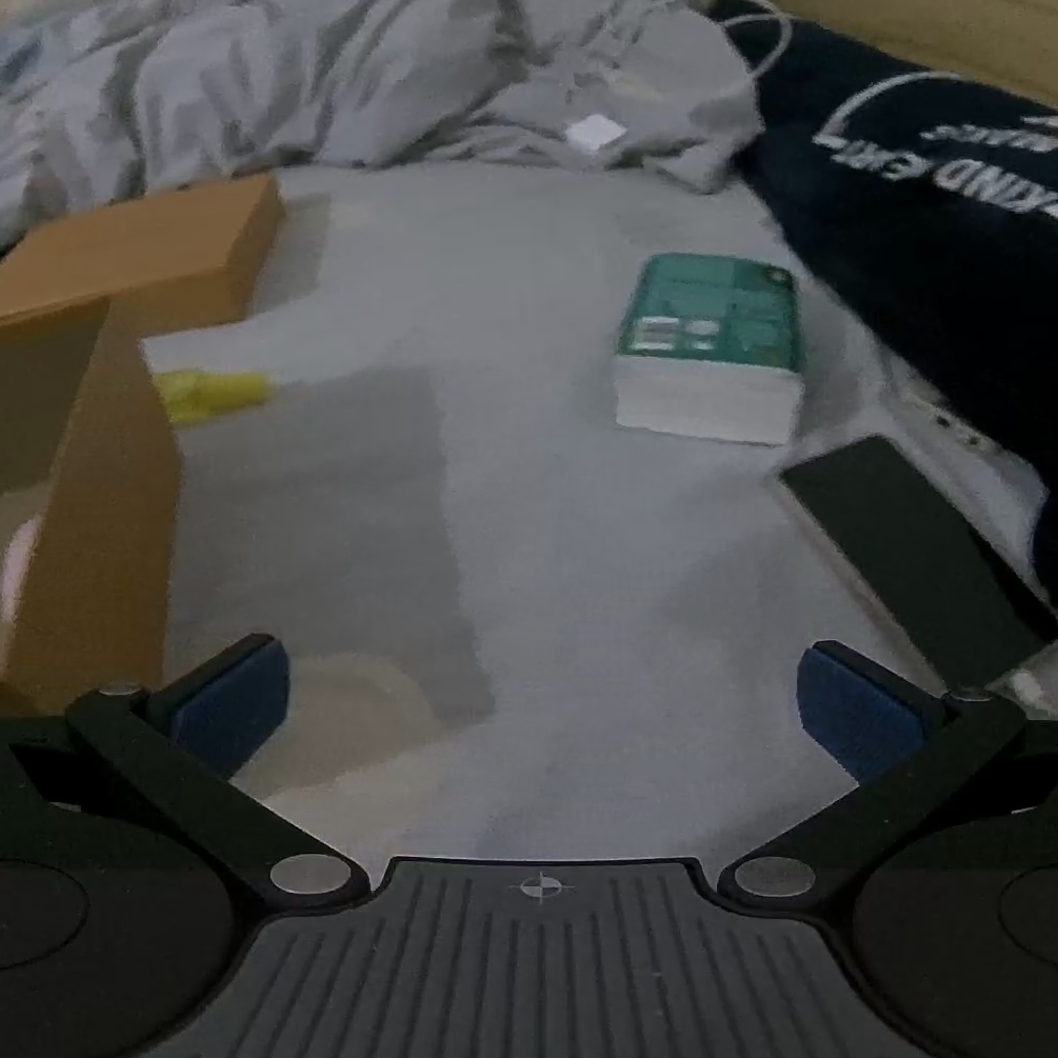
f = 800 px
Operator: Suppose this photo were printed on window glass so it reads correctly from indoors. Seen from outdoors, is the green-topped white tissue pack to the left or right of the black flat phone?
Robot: right
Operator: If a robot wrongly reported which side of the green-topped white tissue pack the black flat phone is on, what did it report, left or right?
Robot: left
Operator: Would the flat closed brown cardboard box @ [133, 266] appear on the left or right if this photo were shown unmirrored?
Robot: left
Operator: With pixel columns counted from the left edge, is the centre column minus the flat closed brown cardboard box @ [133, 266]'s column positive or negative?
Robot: positive
